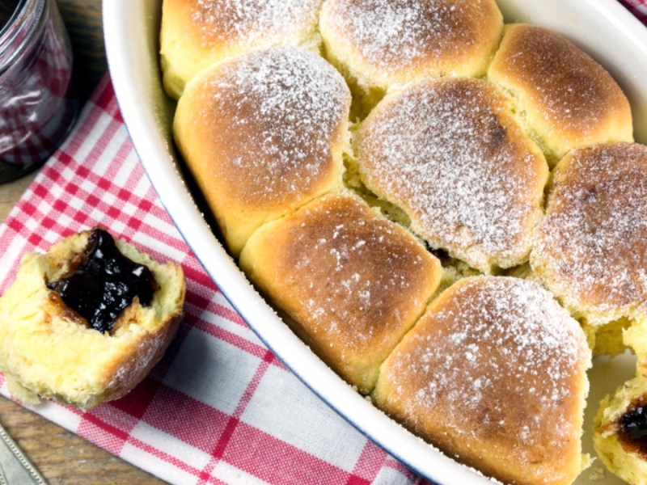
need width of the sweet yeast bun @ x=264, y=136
6.7 centimeters
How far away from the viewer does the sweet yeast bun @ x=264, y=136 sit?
42.0 centimeters
